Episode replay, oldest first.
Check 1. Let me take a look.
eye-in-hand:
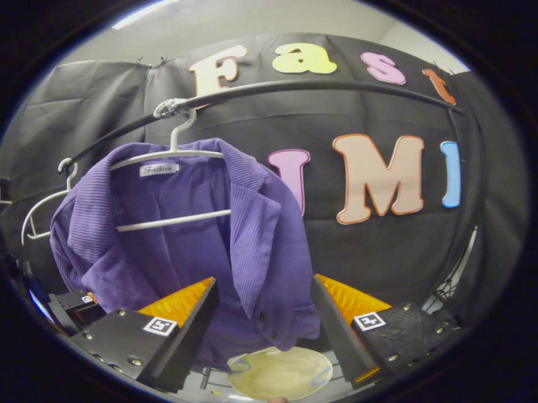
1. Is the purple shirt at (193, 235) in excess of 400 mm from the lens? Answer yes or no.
No
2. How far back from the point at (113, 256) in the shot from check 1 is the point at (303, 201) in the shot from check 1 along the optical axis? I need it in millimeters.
Approx. 451 mm
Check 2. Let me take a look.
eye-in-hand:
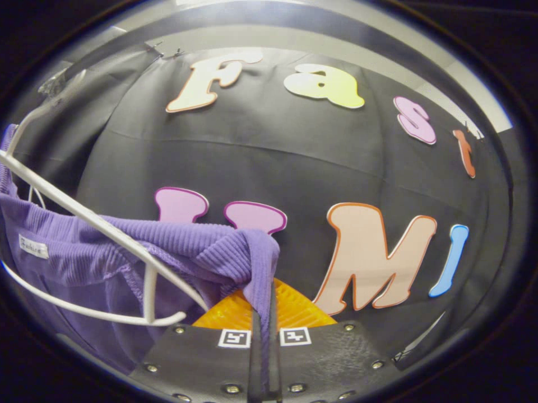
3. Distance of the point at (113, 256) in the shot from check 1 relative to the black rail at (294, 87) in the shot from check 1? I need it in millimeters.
Approx. 325 mm
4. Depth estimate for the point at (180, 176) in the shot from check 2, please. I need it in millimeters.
Approx. 386 mm
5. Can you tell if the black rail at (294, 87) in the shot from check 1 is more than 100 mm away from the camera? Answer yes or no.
Yes
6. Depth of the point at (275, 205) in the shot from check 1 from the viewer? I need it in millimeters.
Approx. 250 mm
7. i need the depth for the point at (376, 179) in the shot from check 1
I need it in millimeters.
Approx. 509 mm
